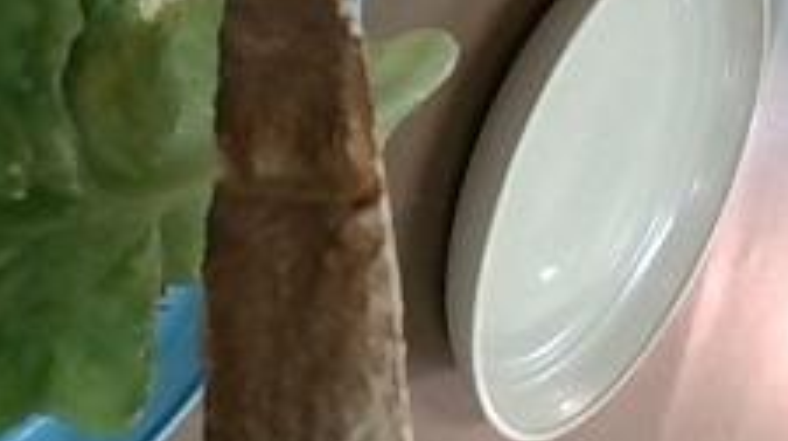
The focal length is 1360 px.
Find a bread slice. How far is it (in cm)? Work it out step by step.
Pixel: (309, 418)
Edges: (208, 392), (404, 392)
Size in the image = 404 − 208 = 196 px
Real size ≈ 1.8 cm
Distance = focal length × real size ÷ size in the image = 1360 × 1.8 ÷ 196 = 12.5 cm
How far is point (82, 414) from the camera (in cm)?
23.4
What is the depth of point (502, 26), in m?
0.428
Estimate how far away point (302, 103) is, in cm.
14.0
